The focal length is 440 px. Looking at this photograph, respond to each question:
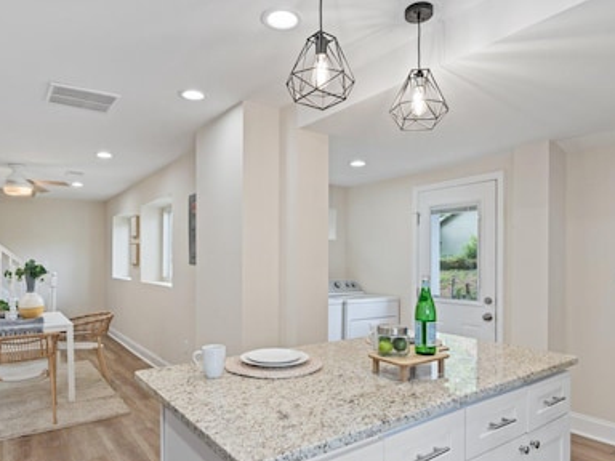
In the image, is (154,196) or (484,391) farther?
(154,196)

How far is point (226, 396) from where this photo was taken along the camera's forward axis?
136cm

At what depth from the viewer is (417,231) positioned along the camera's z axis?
14.8 ft

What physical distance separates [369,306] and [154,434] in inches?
96.3

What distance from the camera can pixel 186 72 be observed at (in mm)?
2537

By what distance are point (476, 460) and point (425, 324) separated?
0.49 m

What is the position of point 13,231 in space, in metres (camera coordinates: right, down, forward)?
(-4.68, 0.03, 6.99)

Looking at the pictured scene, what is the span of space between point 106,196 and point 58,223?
100 cm

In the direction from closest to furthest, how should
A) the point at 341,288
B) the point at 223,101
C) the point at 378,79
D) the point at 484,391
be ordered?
1. the point at 484,391
2. the point at 378,79
3. the point at 223,101
4. the point at 341,288

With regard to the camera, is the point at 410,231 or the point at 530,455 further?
the point at 410,231

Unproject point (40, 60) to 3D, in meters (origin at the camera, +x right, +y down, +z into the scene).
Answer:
(-1.41, -0.89, 2.38)

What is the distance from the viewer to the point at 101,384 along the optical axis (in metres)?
4.29

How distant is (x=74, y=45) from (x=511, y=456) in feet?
8.70

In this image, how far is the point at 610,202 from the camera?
10.5ft

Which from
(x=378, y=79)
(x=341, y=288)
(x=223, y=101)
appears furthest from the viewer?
(x=341, y=288)

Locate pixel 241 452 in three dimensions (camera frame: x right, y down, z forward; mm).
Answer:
(-152, 507, 967)

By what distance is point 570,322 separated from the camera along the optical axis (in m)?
3.38

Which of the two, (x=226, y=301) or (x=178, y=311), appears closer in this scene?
(x=226, y=301)

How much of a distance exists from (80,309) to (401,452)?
24.7ft

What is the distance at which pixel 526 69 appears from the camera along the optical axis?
2.09 m

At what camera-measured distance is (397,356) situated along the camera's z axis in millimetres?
1598

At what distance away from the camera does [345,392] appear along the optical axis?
4.58 feet

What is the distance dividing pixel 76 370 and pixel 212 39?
13.8 ft
